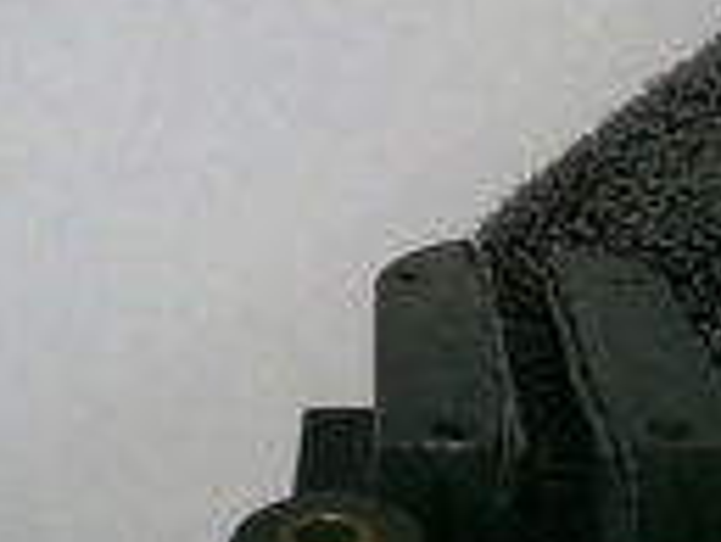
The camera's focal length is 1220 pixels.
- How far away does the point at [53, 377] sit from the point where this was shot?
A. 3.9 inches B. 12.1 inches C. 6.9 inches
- C. 6.9 inches
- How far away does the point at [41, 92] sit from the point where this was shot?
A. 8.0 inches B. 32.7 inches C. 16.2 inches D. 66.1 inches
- A. 8.0 inches
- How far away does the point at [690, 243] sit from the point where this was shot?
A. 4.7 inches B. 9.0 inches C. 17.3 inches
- A. 4.7 inches
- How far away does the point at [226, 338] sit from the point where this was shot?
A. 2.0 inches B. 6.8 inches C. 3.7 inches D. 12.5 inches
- B. 6.8 inches
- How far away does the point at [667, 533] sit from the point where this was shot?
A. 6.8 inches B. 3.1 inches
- B. 3.1 inches
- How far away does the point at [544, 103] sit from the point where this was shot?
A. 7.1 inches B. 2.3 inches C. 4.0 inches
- A. 7.1 inches
